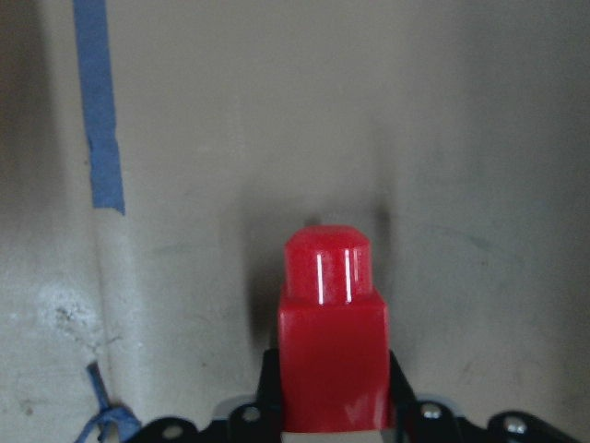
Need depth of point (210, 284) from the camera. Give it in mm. 151 millimeters
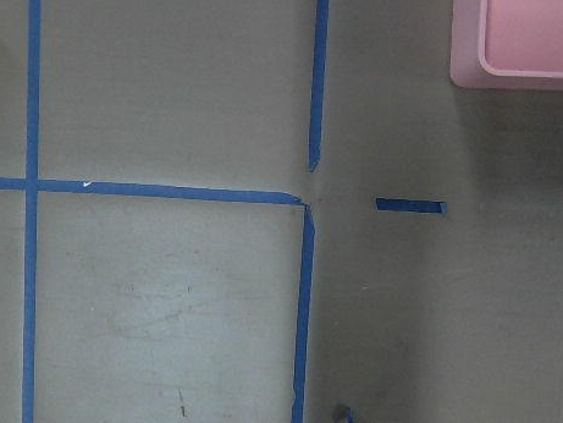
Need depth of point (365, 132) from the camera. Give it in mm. 485 millimeters
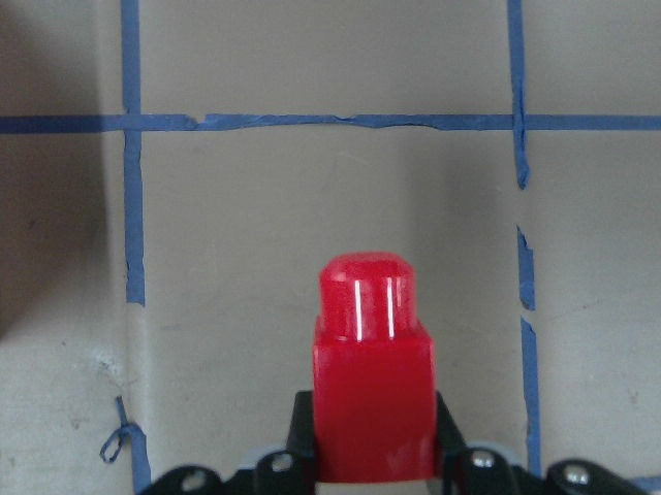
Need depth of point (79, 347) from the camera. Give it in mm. 274 millimeters
